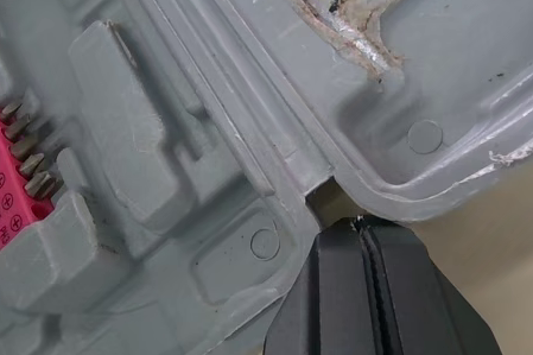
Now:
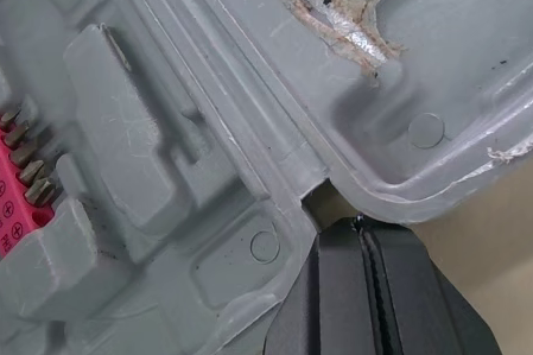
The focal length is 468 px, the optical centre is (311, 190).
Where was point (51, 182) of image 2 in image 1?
[52, 175]
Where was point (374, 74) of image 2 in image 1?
[378, 79]
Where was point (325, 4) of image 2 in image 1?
[331, 11]
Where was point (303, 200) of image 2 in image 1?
[307, 197]
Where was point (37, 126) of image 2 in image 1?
[38, 120]
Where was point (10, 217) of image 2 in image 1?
[9, 209]
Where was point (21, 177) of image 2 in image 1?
[22, 170]
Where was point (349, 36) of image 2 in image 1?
[355, 42]
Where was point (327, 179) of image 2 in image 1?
[331, 177]
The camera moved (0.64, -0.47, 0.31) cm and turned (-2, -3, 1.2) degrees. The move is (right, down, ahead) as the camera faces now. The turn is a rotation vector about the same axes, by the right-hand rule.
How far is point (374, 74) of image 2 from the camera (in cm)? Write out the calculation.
In image 1: (378, 79)
Lens distortion: small
Corrected for the turn = (378, 79) rotated by (2, 3, -1.2) degrees = (401, 59)
Parallax in x = 401 − 374 = 27 px
Pixels from centre = 401 − 311 = 90 px
Depth = (focal length × move right − pixels from centre × move ahead) / parallax = (468 × 0.64 − 90 × 0.31) / 27 = (299.52 − 27.9) / 27 = 271.62 / 27 = 10.1 cm
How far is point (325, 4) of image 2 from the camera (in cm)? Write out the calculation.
In image 1: (331, 11)
Lens distortion: small
Corrected for the turn = (331, 11) rotated by (2, 3, -1.2) degrees = (352, -9)
Parallax in x = 352 − 325 = 27 px
Pixels from centre = 352 − 311 = 41 px
Depth = (focal length × move right − pixels from centre × move ahead) / parallax = (468 × 0.64 − 41 × 0.31) / 27 = (299.52 − 12.71) / 27 = 286.81 / 27 = 10.6 cm
